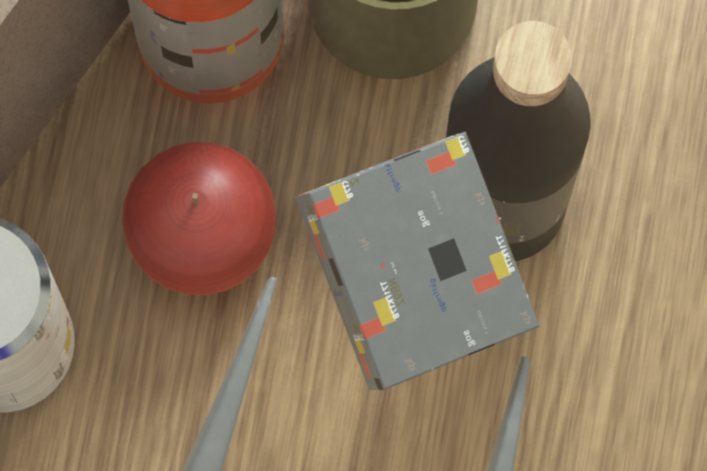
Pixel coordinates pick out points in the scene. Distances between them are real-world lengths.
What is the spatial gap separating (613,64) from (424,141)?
0.319ft

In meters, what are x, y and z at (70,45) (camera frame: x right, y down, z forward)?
(-0.128, -0.086, 1.346)

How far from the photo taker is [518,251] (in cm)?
135.9

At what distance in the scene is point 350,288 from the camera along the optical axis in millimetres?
1148

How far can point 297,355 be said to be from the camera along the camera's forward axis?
1.369 meters

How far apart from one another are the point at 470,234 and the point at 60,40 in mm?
258

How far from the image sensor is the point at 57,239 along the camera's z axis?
1.381m

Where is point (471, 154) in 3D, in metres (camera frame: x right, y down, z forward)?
(0.046, -0.032, 1.162)

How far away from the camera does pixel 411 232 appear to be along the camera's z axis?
1.155 m

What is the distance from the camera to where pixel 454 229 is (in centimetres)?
115.9

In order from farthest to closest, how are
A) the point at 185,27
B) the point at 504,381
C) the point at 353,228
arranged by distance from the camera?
the point at 504,381, the point at 185,27, the point at 353,228

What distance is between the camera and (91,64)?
140.1 cm

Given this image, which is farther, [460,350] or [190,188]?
[190,188]

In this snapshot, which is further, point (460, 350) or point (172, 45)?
point (172, 45)

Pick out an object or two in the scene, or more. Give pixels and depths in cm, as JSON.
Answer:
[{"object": "box", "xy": [417, 262], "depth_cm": 115.5}]

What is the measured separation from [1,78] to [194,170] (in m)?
0.101

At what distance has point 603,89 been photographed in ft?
4.590

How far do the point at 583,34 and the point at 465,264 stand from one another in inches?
10.86
